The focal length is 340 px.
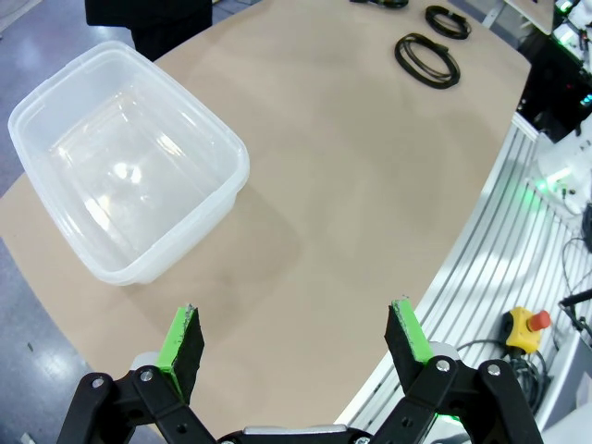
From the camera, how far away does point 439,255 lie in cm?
46.8

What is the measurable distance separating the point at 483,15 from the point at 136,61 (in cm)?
319.7

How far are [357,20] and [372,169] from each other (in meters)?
0.40

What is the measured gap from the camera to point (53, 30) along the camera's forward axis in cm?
170.4

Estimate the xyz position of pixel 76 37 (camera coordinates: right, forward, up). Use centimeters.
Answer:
(-151.1, 168.8, 131.1)

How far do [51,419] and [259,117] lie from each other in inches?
57.00

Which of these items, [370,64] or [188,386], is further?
[370,64]

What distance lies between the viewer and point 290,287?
42.2 centimetres

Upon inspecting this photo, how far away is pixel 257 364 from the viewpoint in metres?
0.38

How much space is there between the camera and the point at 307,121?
1.696 ft

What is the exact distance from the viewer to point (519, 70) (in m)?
0.70

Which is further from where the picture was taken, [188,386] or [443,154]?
[443,154]

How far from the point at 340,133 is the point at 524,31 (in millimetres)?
2881

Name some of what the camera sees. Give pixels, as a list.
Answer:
- empty clear bin [184,241]

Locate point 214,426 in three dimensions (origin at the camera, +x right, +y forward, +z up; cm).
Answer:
(-9.8, 34.8, -24.1)

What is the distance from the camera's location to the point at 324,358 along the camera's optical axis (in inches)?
15.60

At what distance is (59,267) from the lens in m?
0.38

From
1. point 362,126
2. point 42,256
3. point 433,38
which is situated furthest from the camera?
point 433,38
